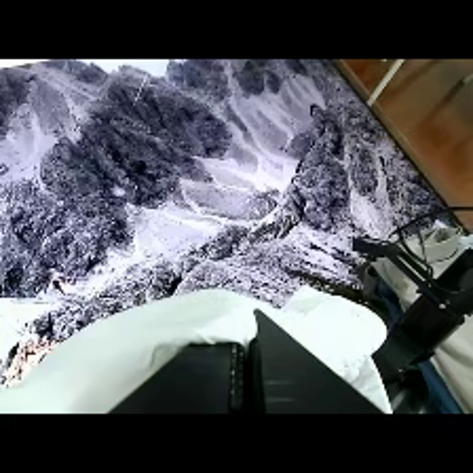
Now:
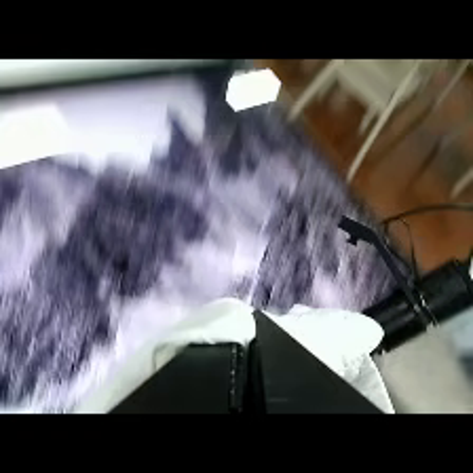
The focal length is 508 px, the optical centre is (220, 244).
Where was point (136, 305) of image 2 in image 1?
[150, 216]
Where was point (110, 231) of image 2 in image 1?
[125, 136]
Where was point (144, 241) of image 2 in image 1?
[162, 148]
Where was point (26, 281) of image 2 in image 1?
[36, 181]
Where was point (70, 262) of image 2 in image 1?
[82, 167]
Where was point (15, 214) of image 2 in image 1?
[24, 110]
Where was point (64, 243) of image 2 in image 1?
[76, 146]
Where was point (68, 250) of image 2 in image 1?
[81, 150]
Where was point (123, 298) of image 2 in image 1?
[139, 208]
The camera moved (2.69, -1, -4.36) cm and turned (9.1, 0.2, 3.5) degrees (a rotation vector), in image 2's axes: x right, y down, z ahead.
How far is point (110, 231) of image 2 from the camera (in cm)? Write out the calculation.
Match in image 1: (125, 136)
Lens distortion: small
With the camera's turn undone = (125, 136) rotated by (-9.1, -0.2, -3.5) degrees = (121, 224)
Disparity in x = 121 - 110 = 11 px
Pixels from centre = 121 - 220 = -99 px
Depth = (focal length * move right - pixels from centre * move ahead) / disparity = (508 * 2.69 - (-99) * (-4.36)) / 11 = (1366.52 - 431.64) / 11 = 934.88 / 11 = 85.0 cm
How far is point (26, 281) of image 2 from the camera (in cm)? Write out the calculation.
Match in image 1: (36, 181)
Lens distortion: small
With the camera's turn undone = (36, 181) rotated by (-9.1, -0.2, -3.5) degrees = (34, 273)
Disparity in x = 34 - 26 = 8 px, too small to triangulate
Depth ~ 72.8 cm
